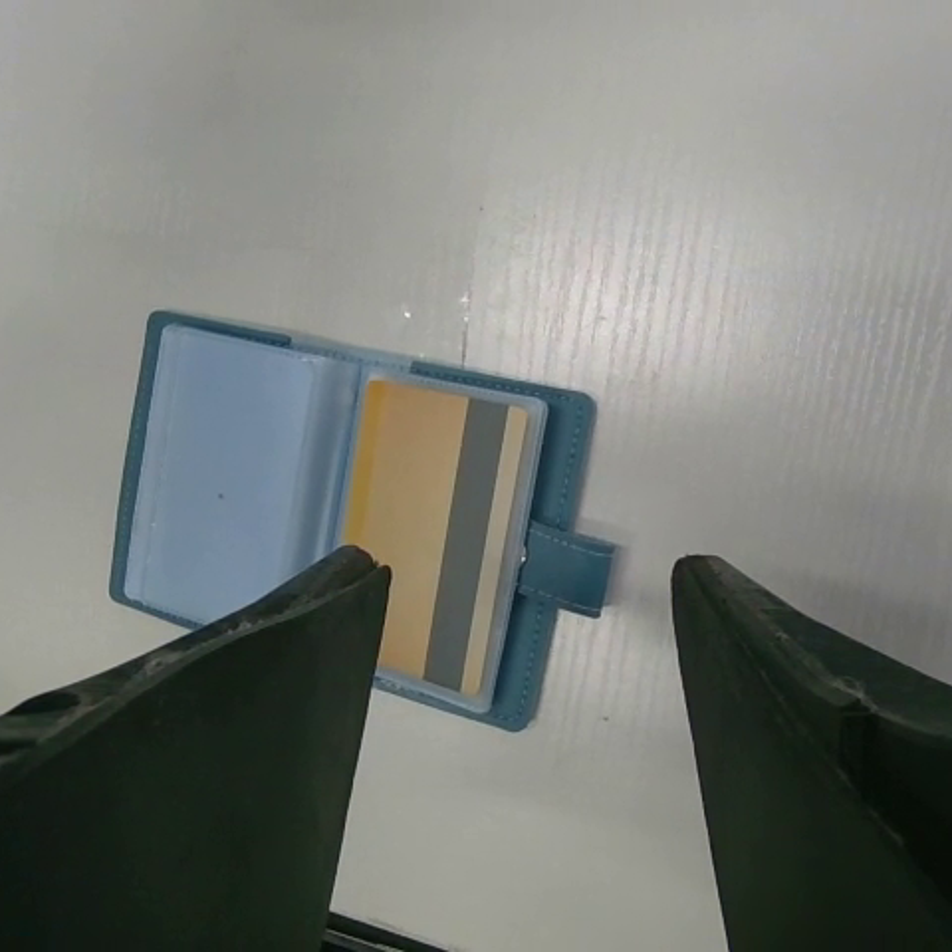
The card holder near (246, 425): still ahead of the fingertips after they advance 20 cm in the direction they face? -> no
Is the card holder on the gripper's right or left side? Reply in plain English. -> That's left.
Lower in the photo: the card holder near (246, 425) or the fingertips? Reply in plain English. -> The fingertips are lower in the photo.
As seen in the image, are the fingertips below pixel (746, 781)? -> No.
